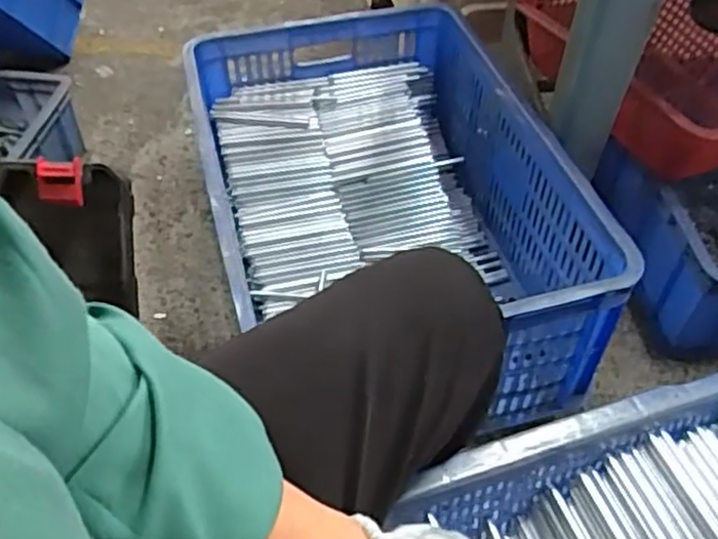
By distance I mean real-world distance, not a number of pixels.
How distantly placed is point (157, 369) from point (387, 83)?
93.9 centimetres

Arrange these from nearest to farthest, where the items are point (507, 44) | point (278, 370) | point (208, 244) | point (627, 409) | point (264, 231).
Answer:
point (278, 370), point (627, 409), point (264, 231), point (208, 244), point (507, 44)

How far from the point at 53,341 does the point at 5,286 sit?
0.083ft

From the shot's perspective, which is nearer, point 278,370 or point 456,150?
point 278,370

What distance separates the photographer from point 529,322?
74.0 cm

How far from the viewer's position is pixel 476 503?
488 mm

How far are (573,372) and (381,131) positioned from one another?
0.477m

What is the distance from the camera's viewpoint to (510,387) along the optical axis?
0.866 metres

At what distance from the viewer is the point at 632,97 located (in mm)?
925

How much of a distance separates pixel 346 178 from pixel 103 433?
2.675 ft

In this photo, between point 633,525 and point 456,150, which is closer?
point 633,525

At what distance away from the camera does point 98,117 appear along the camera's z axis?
54.31 inches

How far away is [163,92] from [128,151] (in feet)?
0.592

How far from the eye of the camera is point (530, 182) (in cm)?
97.5

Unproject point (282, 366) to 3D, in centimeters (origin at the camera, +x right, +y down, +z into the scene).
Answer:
(-4.8, 6.0, 44.9)

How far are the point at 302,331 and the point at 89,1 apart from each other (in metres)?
1.489

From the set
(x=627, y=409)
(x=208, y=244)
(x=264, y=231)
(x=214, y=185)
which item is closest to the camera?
(x=627, y=409)

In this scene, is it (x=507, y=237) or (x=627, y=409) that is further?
(x=507, y=237)

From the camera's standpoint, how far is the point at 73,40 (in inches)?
57.40

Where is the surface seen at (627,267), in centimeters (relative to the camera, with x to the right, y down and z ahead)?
(27.8, -0.2, 74.7)

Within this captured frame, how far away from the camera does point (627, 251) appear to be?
0.756 meters

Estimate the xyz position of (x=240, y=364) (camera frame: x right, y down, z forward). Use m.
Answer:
(-0.073, 0.059, 0.448)

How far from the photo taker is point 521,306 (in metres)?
0.711
